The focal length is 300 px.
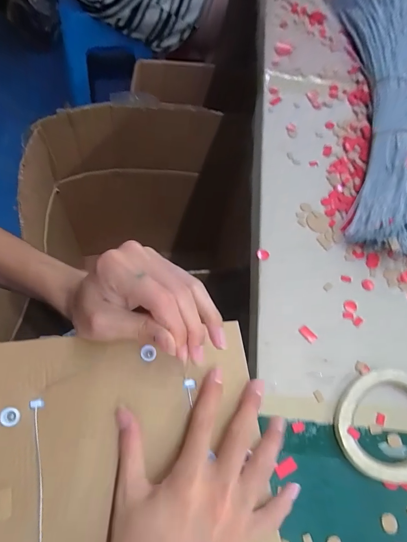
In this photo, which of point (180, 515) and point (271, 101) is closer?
point (180, 515)

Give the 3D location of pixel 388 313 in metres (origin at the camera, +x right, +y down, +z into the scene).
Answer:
(0.199, 0.055, 0.356)

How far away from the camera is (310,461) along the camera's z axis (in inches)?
10.40

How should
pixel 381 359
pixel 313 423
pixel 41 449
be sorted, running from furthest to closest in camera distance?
pixel 381 359, pixel 313 423, pixel 41 449

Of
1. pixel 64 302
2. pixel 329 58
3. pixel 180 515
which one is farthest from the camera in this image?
pixel 329 58

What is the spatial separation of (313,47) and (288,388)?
546mm

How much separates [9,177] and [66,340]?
1750 mm

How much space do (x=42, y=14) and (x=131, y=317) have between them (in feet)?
7.04

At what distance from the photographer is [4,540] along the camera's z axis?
14.9 cm

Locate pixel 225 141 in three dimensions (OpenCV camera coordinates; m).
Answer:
(0.040, -0.300, 0.822)

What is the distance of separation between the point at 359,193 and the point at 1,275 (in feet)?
1.38

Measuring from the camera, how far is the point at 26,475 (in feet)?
0.54

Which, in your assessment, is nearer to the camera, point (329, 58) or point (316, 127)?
point (316, 127)

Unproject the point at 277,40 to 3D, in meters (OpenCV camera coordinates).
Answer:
(0.108, -0.358, 0.584)

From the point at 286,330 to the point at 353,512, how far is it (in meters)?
0.17

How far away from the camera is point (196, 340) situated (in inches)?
7.59

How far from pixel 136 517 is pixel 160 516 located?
0.050 ft

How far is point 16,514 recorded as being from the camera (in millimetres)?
156

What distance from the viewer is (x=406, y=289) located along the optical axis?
377 millimetres

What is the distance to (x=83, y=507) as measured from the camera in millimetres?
167

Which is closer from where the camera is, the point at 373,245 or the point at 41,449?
the point at 41,449

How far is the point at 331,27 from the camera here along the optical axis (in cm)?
60.2

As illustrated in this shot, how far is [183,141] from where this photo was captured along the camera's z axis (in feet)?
2.75
